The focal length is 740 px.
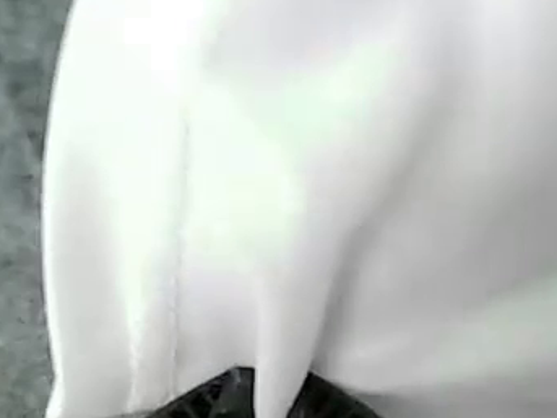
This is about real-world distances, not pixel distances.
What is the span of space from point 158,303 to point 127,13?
0.041m

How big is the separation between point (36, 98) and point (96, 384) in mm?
45

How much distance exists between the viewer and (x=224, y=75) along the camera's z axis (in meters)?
0.093

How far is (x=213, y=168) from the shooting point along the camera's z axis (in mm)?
99

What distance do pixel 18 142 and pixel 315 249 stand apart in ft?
0.138

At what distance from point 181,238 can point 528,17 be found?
0.053m

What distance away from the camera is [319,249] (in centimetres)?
10.1

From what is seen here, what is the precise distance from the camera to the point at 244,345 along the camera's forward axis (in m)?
0.111

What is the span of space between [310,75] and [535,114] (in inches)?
1.10

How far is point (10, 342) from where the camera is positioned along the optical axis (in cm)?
11.3

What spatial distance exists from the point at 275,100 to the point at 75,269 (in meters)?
0.038

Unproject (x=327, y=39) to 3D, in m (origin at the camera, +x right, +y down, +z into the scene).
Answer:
(0.006, -0.020, 0.090)

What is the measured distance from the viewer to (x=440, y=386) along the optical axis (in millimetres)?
112

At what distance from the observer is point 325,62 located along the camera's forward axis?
0.299 feet

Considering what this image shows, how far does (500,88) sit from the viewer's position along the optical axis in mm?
90

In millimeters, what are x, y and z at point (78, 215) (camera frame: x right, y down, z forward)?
(-27, 1, 102)

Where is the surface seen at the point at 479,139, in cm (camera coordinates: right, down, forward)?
(2.5, -0.9, 9.3)

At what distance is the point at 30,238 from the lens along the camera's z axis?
0.105 m
